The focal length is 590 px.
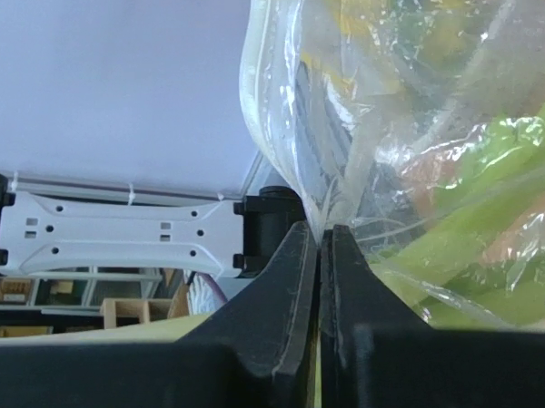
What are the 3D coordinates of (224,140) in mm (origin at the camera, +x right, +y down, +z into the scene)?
(-69, -96, 876)

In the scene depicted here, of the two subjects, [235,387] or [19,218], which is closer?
[235,387]

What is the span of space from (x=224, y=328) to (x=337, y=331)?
0.016 meters

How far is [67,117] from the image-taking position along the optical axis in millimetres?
807

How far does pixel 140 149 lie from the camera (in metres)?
0.868

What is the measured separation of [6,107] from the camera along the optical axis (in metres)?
0.781

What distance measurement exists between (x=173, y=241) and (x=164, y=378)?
0.491m

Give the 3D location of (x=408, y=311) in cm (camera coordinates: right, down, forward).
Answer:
(2.1, 1.6, 8.8)

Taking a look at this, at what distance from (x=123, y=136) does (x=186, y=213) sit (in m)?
0.362

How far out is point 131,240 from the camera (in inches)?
20.18

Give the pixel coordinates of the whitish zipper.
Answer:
(254, 74)

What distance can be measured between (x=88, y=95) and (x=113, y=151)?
0.351 ft

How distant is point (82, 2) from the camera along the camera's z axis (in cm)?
68.0

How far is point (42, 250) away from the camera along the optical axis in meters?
0.492

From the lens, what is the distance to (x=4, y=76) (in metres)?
0.744

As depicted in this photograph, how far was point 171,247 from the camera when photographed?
0.517 meters
